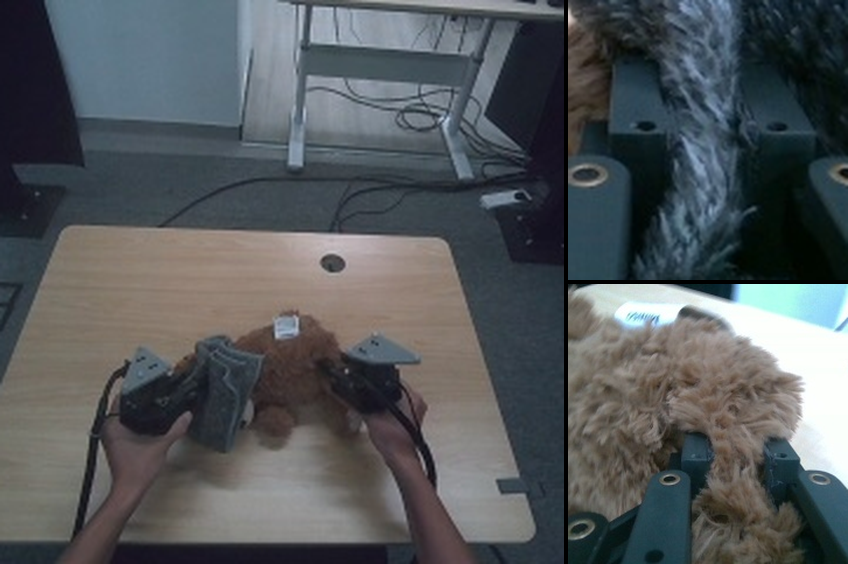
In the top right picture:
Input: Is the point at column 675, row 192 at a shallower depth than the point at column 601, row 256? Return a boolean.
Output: False
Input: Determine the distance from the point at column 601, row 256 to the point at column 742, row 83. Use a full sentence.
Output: Taking depth into account, the point at column 601, row 256 and the point at column 742, row 83 are 4.9 cm apart.
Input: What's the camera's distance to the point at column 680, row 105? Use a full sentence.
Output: Along the camera's viewing axis, the point at column 680, row 105 is 9.4 cm out.
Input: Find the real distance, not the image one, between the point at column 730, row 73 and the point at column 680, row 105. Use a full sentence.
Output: The point at column 730, row 73 and the point at column 680, row 105 are 1.1 cm apart.
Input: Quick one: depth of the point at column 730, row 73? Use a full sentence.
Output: The distance between the lens and the point at column 730, row 73 is 9.8 cm.
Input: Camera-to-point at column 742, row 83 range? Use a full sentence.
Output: In camera coordinates, the point at column 742, row 83 has a depth of 10.0 cm.
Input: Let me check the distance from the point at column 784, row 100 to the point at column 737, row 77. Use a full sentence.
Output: From the point at column 784, row 100 to the point at column 737, row 77 it is 1.0 cm.
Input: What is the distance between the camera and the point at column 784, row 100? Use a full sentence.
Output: From the lens, the point at column 784, row 100 is about 9.5 cm away.
